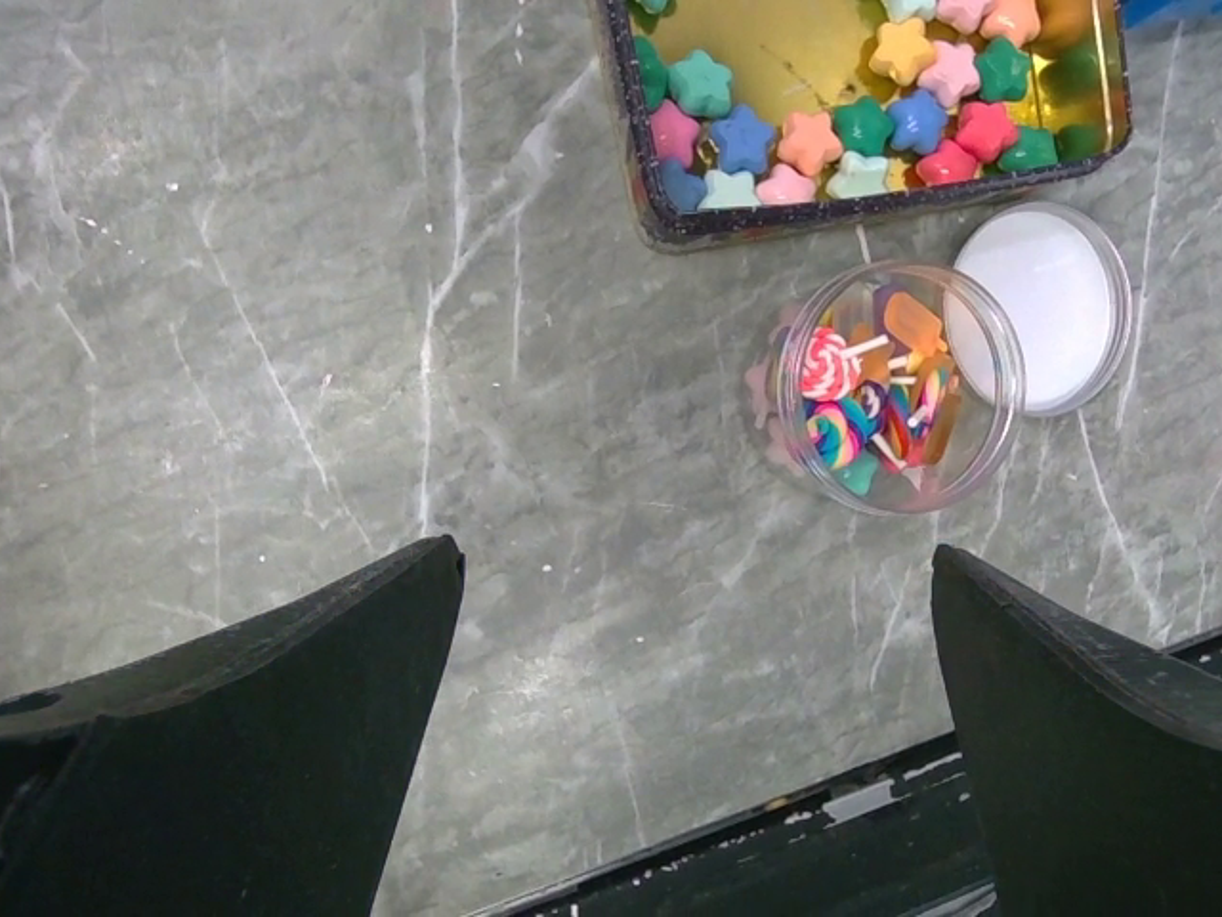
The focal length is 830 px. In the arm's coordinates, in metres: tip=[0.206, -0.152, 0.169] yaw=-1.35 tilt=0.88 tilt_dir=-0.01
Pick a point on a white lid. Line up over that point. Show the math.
White lid: pixel (1033, 258)
Where the gripper would land: (594, 496)
Offset right in the image ≈ 0.175 m
Offset up in the image ≈ 0.096 m
Image right, in the arm's axes = (cos(yaw), sin(yaw)) = (cos(-1.35), sin(-1.35)) = (0.219, -0.976)
Image up, in the arm's axes = (-sin(yaw), cos(yaw)) = (0.976, 0.219)
Move = offset right · image right + offset up · image up = 0.175 · (0.219, -0.976) + 0.096 · (0.976, 0.219) = (0.132, -0.150) m
Goal = tip + move = (0.206, -0.152) + (0.132, -0.150) = (0.338, -0.302) m
Length of the move = √(0.132² + (-0.150)²) = 0.200 m
Lined up before the move (within 0.02 m)? 0.200 ≥ 0.02, so no
